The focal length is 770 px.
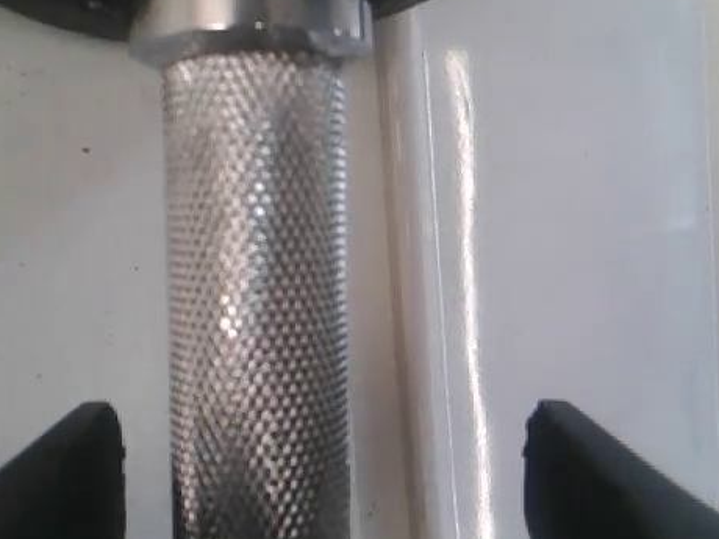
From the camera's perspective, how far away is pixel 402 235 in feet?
0.634

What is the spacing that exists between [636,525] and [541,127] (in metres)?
0.165

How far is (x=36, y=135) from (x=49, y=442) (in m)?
0.061

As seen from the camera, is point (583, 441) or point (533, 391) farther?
point (533, 391)

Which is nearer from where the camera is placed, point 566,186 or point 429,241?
point 429,241

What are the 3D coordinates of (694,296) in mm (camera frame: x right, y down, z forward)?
(122, 10, 292)

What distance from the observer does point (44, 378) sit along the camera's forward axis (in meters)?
0.135

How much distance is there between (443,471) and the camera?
7.92 inches

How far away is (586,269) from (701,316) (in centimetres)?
7.5

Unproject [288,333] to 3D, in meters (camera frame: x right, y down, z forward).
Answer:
(-0.008, 0.007, 0.083)

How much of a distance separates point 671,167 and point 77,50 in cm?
21.6

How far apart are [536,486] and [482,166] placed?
11.8 cm

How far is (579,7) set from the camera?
0.244 metres

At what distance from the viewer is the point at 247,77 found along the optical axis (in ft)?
0.269

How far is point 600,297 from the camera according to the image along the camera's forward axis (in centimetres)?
25.1

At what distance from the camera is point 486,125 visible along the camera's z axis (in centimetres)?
21.8

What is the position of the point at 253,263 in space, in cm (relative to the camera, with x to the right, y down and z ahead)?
(-1.1, -0.1, 8.2)

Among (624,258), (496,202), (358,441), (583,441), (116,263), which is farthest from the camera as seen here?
(624,258)

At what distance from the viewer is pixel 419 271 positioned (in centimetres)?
19.7

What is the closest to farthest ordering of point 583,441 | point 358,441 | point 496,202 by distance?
point 583,441
point 358,441
point 496,202

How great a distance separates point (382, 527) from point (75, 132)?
115 millimetres

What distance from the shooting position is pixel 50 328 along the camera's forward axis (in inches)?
5.35

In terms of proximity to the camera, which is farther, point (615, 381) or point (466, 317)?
point (615, 381)
